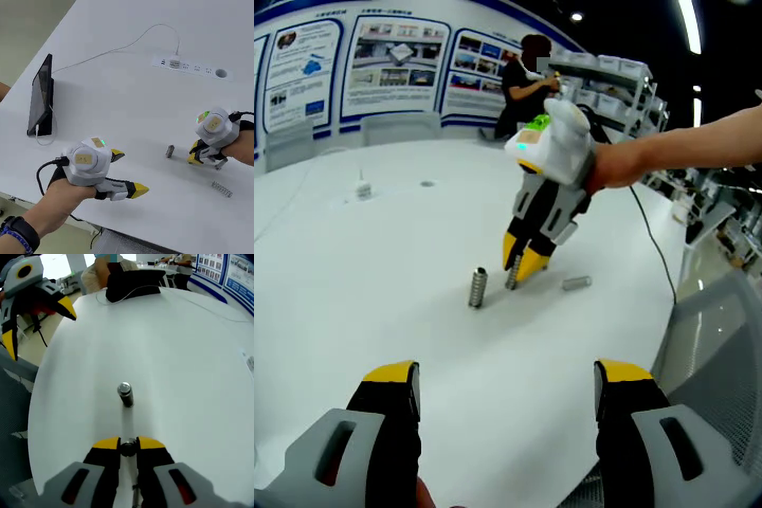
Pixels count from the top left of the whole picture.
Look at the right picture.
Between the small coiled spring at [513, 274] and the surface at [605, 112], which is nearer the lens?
the small coiled spring at [513, 274]
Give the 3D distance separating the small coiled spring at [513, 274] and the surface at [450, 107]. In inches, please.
92.2 inches
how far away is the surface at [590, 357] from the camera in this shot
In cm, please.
23.6 centimetres
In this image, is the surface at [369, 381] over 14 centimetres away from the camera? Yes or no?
no
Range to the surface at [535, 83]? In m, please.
1.215 metres
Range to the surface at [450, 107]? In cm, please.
192.5 centimetres
